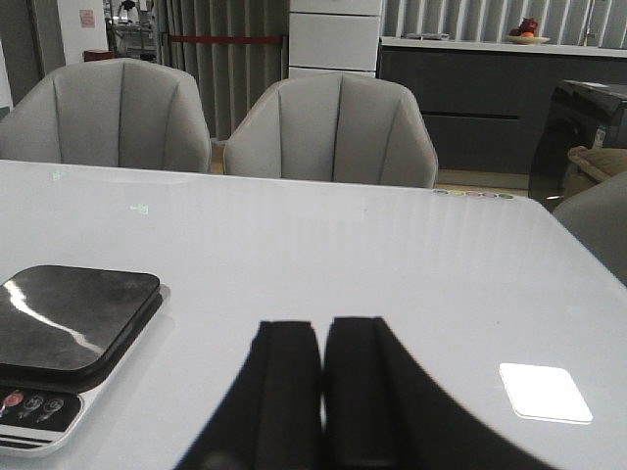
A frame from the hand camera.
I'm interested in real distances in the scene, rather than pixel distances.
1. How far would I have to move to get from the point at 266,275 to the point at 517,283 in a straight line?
11.4 in
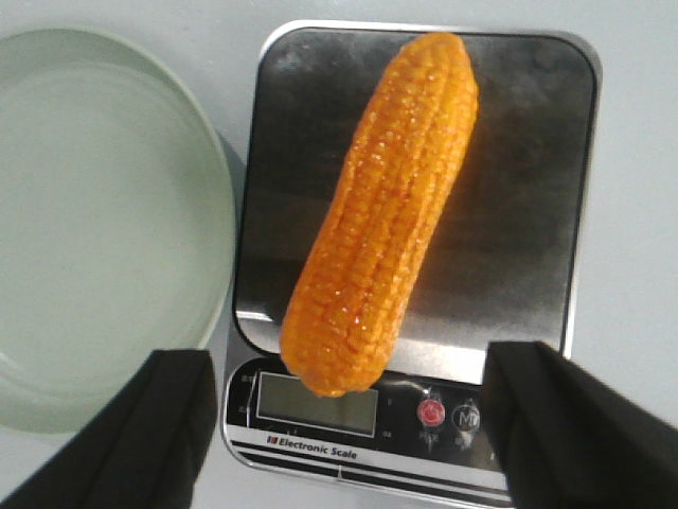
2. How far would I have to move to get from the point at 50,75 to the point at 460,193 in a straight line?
8.5 in
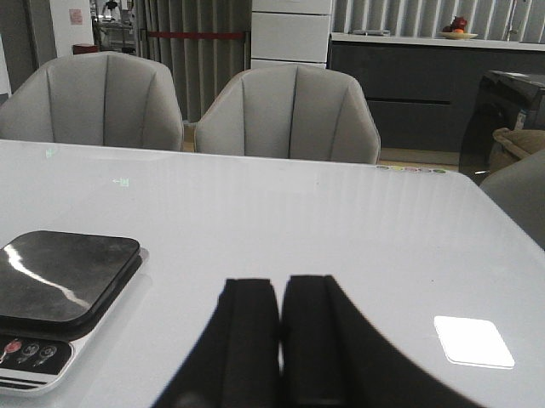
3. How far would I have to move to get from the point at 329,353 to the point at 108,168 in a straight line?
30.4 in
